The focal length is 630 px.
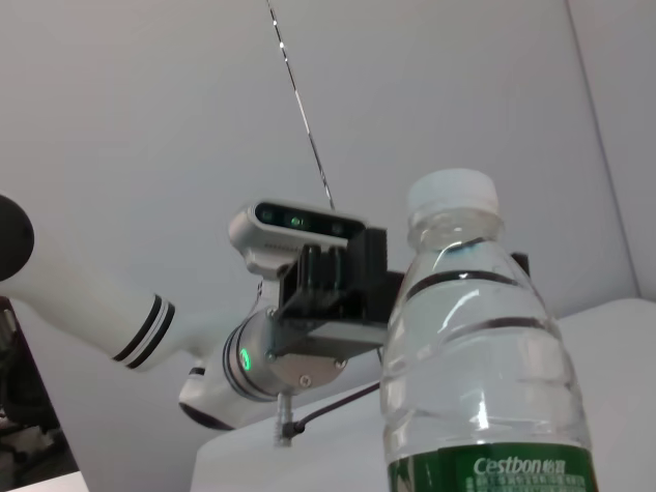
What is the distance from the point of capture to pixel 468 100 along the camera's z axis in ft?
2.66

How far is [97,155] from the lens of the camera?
0.77 metres

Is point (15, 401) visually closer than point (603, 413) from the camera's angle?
No

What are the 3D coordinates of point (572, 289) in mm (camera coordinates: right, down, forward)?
(333, 59, 855)

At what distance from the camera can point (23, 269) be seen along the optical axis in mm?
397

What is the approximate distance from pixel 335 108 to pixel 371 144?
6.5 centimetres

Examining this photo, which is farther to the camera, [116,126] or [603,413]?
[116,126]

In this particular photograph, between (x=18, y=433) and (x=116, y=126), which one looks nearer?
(x=116, y=126)

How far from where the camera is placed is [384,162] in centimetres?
80.7

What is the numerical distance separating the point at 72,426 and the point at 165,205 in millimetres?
298

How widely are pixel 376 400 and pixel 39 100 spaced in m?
0.54

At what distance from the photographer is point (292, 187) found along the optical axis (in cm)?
79.7

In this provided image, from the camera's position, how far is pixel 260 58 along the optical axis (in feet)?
2.54

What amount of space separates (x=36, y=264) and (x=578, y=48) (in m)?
0.71

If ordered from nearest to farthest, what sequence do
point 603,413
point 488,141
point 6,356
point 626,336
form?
point 603,413 → point 626,336 → point 488,141 → point 6,356

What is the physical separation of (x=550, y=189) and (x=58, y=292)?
644 mm

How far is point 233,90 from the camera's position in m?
0.77

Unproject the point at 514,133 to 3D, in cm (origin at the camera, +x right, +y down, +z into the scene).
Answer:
(24.4, -14.8, 82.2)

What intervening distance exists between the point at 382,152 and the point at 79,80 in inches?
14.79

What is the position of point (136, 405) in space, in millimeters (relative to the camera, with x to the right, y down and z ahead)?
(-241, 201, 797)

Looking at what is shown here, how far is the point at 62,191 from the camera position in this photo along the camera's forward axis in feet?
2.52

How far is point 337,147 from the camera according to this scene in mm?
798

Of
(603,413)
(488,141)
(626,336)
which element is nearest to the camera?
(603,413)
